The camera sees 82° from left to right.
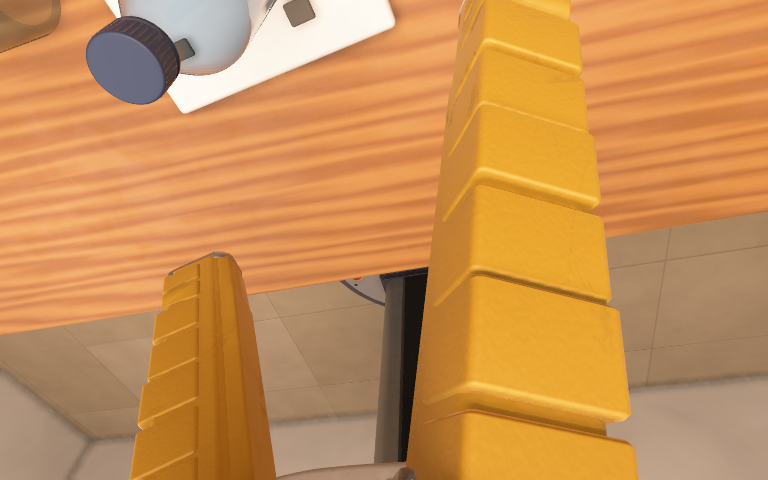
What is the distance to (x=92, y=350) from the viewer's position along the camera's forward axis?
1869 millimetres

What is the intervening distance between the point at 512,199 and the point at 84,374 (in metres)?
2.44

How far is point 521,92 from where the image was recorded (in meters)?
0.06

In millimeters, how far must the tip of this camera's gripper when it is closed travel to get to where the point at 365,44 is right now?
293

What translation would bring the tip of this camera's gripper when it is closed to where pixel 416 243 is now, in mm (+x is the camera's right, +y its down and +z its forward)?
(30, 7, 370)

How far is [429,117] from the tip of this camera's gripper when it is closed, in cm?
30.1

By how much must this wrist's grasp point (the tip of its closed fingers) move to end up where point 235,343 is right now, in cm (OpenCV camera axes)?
(-4.5, 2.9, -3.1)

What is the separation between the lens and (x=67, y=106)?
16.95 inches

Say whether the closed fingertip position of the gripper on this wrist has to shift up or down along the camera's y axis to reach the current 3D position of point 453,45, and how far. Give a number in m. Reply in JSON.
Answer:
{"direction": "up", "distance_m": 0.164}

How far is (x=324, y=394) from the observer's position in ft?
6.49

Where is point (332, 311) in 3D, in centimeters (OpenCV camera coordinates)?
(-19.2, 26.7, 164.2)

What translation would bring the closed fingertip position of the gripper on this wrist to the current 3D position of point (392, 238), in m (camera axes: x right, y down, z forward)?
(0.002, 0.001, 0.368)

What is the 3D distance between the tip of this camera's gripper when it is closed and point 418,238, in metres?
0.37

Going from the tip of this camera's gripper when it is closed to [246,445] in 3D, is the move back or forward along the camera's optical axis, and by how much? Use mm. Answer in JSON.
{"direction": "back", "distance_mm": 54}

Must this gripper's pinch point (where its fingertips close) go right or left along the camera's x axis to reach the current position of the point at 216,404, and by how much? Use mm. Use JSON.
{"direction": "left", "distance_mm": 44}

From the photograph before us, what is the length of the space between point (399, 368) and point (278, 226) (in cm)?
53.8

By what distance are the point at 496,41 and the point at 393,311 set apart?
1.02m

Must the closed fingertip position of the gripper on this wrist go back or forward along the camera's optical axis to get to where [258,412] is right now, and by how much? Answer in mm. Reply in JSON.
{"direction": "back", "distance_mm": 40}

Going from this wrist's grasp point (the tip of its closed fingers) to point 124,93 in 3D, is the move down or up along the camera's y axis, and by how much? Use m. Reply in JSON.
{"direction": "up", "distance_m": 0.057}

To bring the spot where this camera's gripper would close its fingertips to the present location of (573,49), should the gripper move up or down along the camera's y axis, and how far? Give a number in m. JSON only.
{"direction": "up", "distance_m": 0.028}
